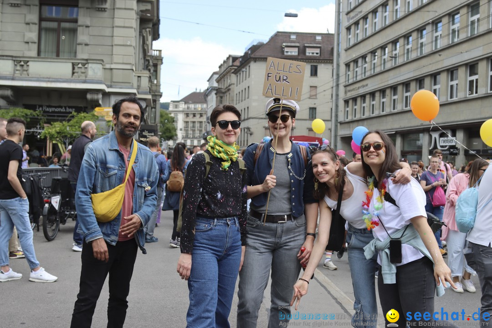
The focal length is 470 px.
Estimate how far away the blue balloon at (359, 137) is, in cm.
761.3
